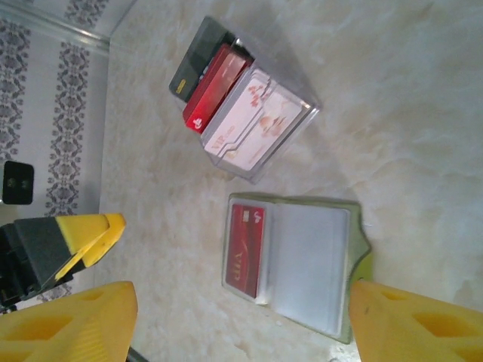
pixel of the holder ... 309,260
box position in the image ... 249,121
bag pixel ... bag not visible
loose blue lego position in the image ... no loose blue lego visible
